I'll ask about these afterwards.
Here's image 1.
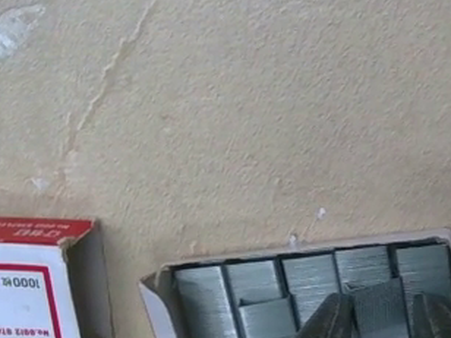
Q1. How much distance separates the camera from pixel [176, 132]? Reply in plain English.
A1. Looks like 15.9 centimetres.

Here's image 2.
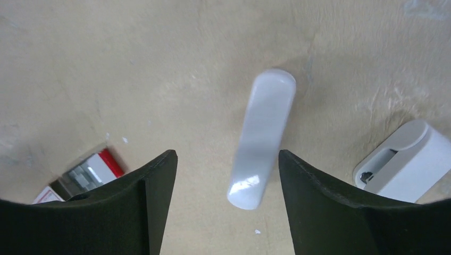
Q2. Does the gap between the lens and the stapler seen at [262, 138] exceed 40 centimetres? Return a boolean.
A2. False

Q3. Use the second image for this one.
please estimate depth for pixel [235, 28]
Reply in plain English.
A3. 17.5 centimetres, roughly.

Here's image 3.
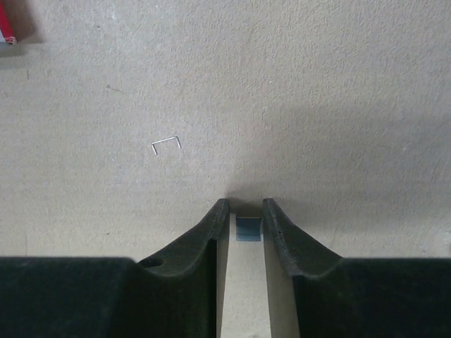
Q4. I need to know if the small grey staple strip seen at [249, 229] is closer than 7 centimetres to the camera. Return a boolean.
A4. False

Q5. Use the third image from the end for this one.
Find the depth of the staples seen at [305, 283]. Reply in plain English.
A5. The camera is 15.1 centimetres from the staples seen at [305, 283].

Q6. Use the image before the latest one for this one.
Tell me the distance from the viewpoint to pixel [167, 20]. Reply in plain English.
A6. Its depth is about 18.6 centimetres.

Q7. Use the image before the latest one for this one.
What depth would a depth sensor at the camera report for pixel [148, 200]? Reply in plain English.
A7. About 9.6 centimetres.

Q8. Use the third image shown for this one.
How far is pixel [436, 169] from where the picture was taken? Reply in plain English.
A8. I'd estimate 13.3 centimetres.

